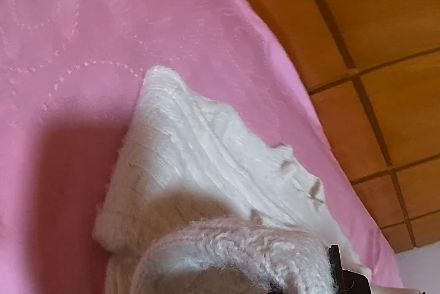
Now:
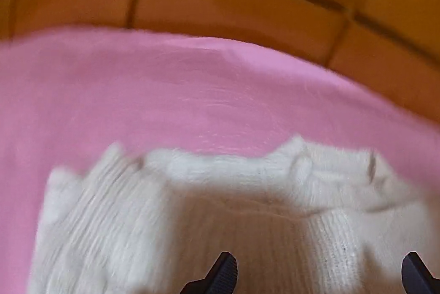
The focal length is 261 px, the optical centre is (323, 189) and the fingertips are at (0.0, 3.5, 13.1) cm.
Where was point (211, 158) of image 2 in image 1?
[251, 133]
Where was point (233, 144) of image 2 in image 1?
[254, 125]
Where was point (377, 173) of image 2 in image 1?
[318, 196]
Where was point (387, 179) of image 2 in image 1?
[322, 204]
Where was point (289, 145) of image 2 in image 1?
[284, 150]
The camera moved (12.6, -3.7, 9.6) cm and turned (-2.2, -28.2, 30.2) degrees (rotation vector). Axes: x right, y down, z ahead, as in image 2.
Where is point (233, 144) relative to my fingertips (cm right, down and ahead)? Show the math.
Match in image 1: (254, 125)
Lens distortion: small
Without the rotation = (254, 125) rotated by (2.2, 28.2, -30.2) degrees = (354, 126)
Disparity in x = 354 - 233 = 121 px
Pixels from centre = 354 - 323 = 31 px
Depth = (focal length * move right - pixels from centre * move ahead) / disparity = (261 * 12.6 - 31 * 9.6) / 121 = (3288.6 - 297.6) / 121 = 2991 / 121 = 24.7 cm
Right of the camera ~ -9.0 cm
Down from the camera ~ -4.5 cm
From the fingertips = (right, down, depth) - fingertips = (-9.0, -4.5, 24.7) - (0.0, 3.5, 13.1) = (-9.0, -8.0, 11.6) cm
Is that point where the fingertips would close? no
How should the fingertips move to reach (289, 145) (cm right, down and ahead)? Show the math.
Match in image 1: (284, 150)
Lens distortion: small
Without the rotation = (284, 150) rotated by (2.2, 28.2, -30.2) degrees = (392, 130)
Disparity in x = 392 - 289 = 103 px
Pixels from centre = 392 - 323 = 69 px
Depth = (focal length * move right - pixels from centre * move ahead) / disparity = (261 * 12.6 - 69 * 9.6) / 103 = (3288.6 - 662.4) / 103 = 2626.2 / 103 = 25.5 cm
Right of the camera = (x - centre x) * depth / focal length = (289 - 323) * 25.5 / 261 = -3.3 cm
Down from the camera = (y - centre y) * depth / focal length = (145 - 189) * 25.5 / 261 = -4.3 cm
From the fingertips = (right, down, depth) - fingertips = (-3.3, -4.3, 25.5) - (0.0, 3.5, 13.1) = (-3.3, -7.8, 12.4) cm
Is that point where the fingertips would close? no
